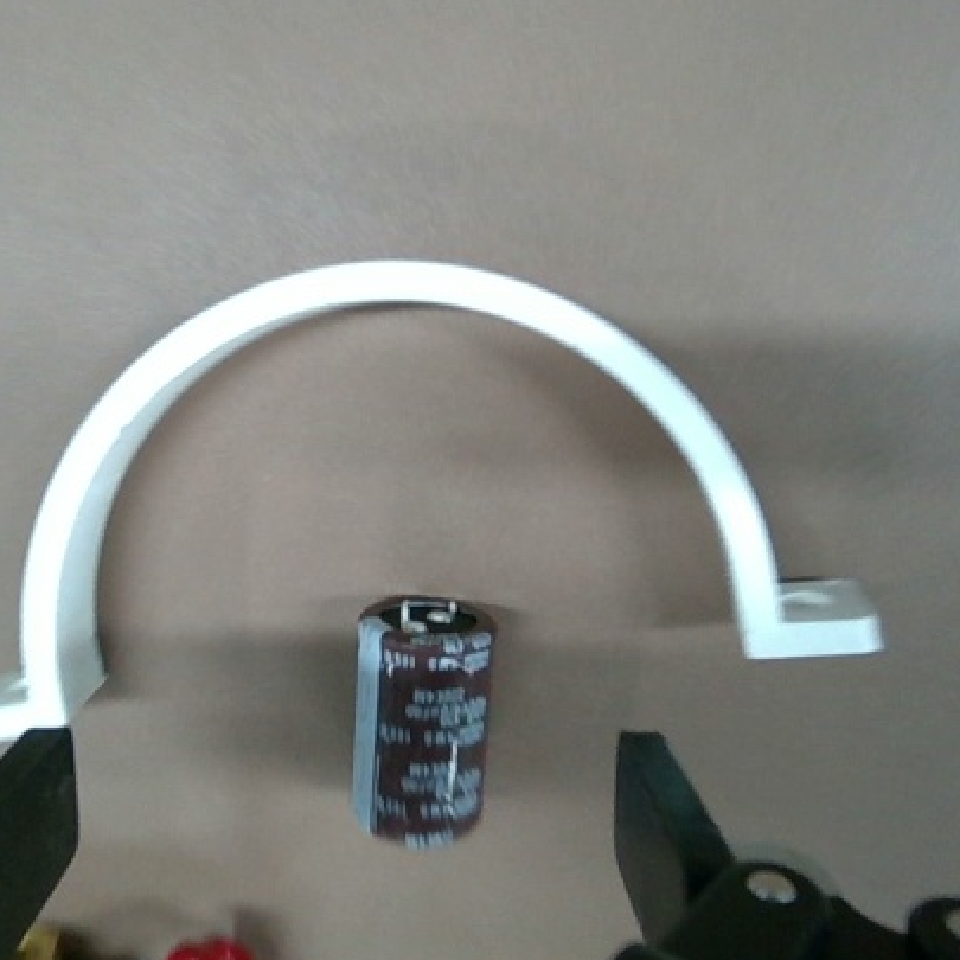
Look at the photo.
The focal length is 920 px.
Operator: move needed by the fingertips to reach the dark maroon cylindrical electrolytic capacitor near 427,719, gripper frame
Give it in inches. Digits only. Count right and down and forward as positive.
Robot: (+0.6, +0.0, +1.1)
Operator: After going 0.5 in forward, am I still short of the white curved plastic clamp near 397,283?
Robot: Yes.
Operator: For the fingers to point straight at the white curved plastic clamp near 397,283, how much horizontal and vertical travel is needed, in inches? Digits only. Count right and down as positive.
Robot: (+0.4, -3.6)
